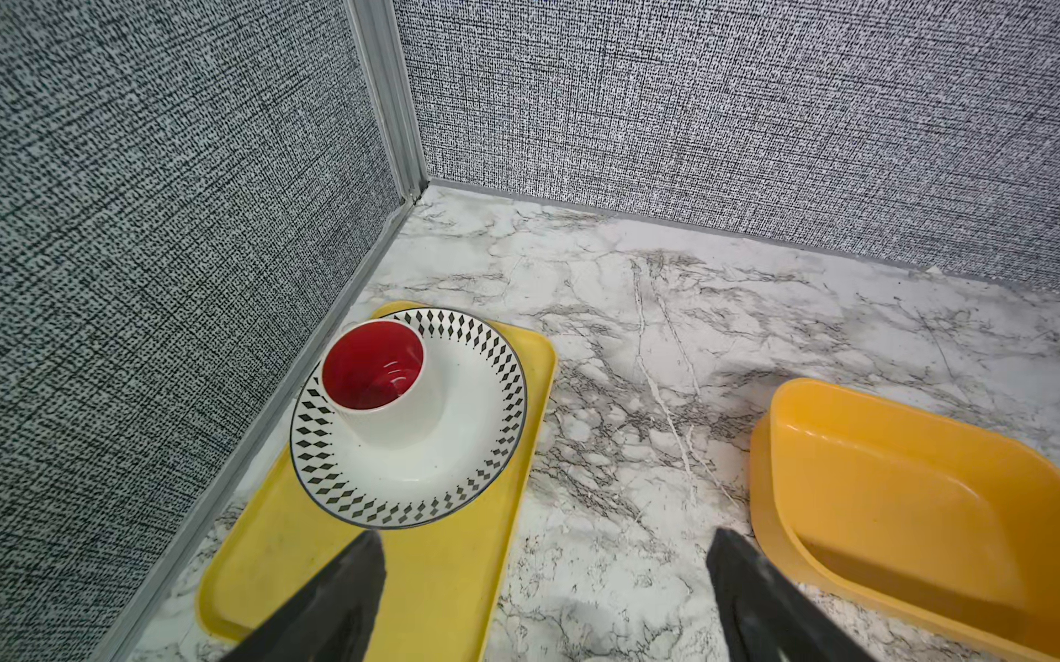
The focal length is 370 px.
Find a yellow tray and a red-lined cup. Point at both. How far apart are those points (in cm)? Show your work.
Yellow tray: pixel (907, 508), depth ≈ 33.6 cm
Red-lined cup: pixel (381, 378), depth ≈ 33.8 cm
Offset across the image ≈ 49.1 cm
Depth offset = 33.8 − 33.6 = 0.2 cm
Distance = √(offset across the image² + depth offset²) = √(49.1² + 0.2²) = 49.1 cm
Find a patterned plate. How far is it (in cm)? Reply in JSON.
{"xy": [377, 486], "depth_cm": 31.0}
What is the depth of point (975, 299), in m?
0.494
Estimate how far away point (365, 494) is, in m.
0.301
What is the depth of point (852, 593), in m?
0.253
